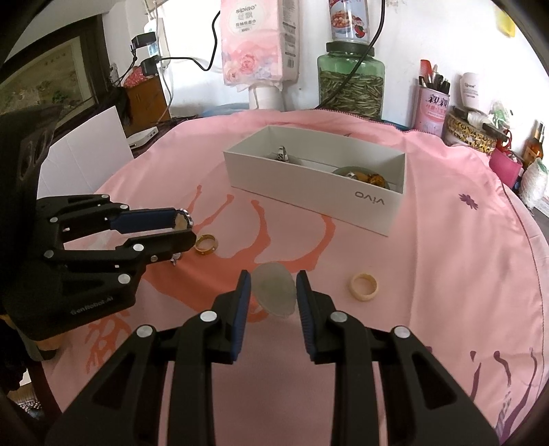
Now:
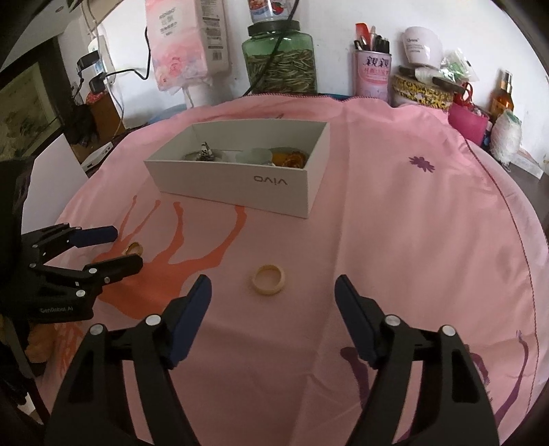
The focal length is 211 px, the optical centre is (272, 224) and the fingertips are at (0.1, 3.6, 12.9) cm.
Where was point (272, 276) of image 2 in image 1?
[366, 284]
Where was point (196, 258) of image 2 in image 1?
[287, 260]
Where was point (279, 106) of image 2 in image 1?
[350, 126]
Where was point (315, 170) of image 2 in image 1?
[400, 195]
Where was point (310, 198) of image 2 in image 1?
[393, 219]
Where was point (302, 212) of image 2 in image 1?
[384, 230]
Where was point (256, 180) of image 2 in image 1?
[356, 196]
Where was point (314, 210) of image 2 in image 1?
[392, 229]
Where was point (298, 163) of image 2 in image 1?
[381, 185]
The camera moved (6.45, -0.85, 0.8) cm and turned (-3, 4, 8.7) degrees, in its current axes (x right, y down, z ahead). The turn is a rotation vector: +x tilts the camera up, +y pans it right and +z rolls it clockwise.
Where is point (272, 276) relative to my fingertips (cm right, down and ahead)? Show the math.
In image 1: (366, 284)
Lens distortion: too large to triangulate
Depth by eye ≈ 13.9 cm
Right of the camera = (x − centre x) × depth ÷ focal length = (272 − 272) × 13.9 ÷ 211 = 0.0 cm
Down from the camera = (y − centre y) × depth ÷ focal length = (276 − 224) × 13.9 ÷ 211 = 3.4 cm
Offset = (right, down, depth) − fingertips = (0.0, 3.4, 13.9) − (0.1, 3.6, 12.9) = (-0.1, -0.2, 1.0) cm
Is that point where the fingertips would close? maybe
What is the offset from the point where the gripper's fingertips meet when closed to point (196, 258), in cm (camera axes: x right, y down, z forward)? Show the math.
In image 1: (287, 260)
Lens distortion: small
Without the rotation = (287, 260) rotated by (3, -4, -8.7) degrees = (277, 247)
Shift in x = 277 − 196 = 81 px
Pixels from centre = 277 − 272 = 5 px
Depth = (focal length × move right − pixels from centre × move ahead) ÷ shift = (211 × 6.45 − 5 × 0.8) ÷ 81 = (1360.95 − 4) ÷ 81 = 1356.95 ÷ 81 = 16.8 cm
Right of the camera ≈ -6.4 cm
Down from the camera ≈ 2.8 cm
Offset = (right, down, depth) − fingertips = (-6.4, 2.8, 16.8) − (0.1, 3.6, 12.9) = (-6.5, -0.8, 3.9) cm
Is that point where the fingertips would close? no
